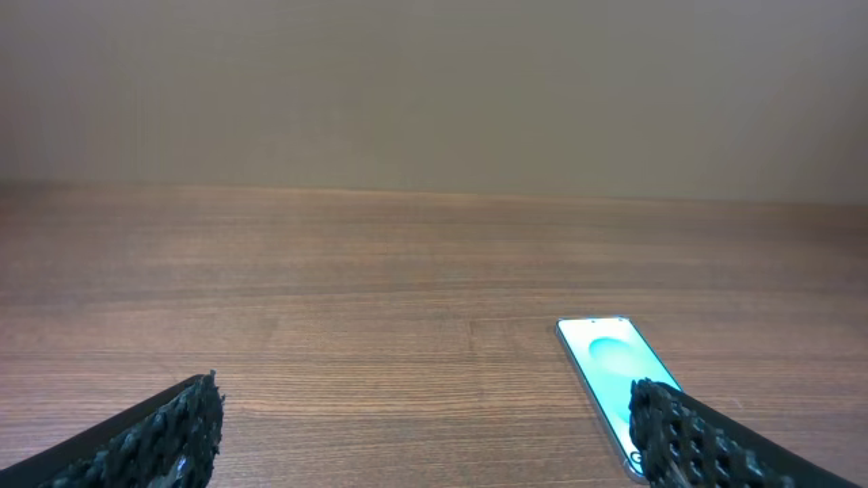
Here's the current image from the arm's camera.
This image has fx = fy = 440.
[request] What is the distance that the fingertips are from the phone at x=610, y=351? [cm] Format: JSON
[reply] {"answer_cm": 30.0}
